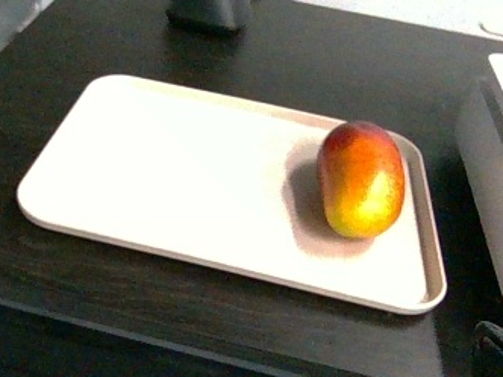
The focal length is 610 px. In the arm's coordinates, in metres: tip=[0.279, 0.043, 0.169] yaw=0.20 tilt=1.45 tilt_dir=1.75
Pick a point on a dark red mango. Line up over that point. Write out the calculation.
Dark red mango: at (361, 179)
Where the gripper would land: below the image
Gap right in the image ≈ 0.150 m
Gap up in the image ≈ 0.282 m
Image right, in the arm's axes = (cos(yaw), sin(yaw)) = (cos(0.20), sin(0.20)) = (0.980, 0.199)
Image up, in the arm's axes = (-sin(yaw), cos(yaw)) = (-0.199, 0.980)
Move = gap right * image right + gap up * image up = 0.150 * (0.980, 0.199) + 0.282 * (-0.199, 0.980) = (0.091, 0.306) m
Target = tip + move = (0.279, 0.043) + (0.091, 0.306) = (0.370, 0.349) m
Length of the move = sqrt(0.091^2 + 0.306^2) = 0.319 m
Already lined up (within 0.02 m)? 0.319 >= 0.02, so no
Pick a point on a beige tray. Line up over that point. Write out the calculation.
Beige tray: at (168, 171)
Where the gripper would land: below the image
Gap right in the image ≈ 0.021 m
Gap up in the image ≈ 0.341 m
Image right, in the arm's axes = (cos(yaw), sin(yaw)) = (cos(0.20), sin(0.20)) = (0.980, 0.199)
Image up, in the arm's axes = (-sin(yaw), cos(yaw)) = (-0.199, 0.980)
Move = gap right * image right + gap up * image up = 0.021 * (0.980, 0.199) + 0.341 * (-0.199, 0.980) = (-0.047, 0.338) m
Target = tip + move = (0.279, 0.043) + (-0.047, 0.338) = (0.232, 0.381) m
Length of the move = sqrt((-0.047)^2 + 0.338^2) = 0.341 m
Already lined up (within 0.02 m)? 0.341 >= 0.02, so no
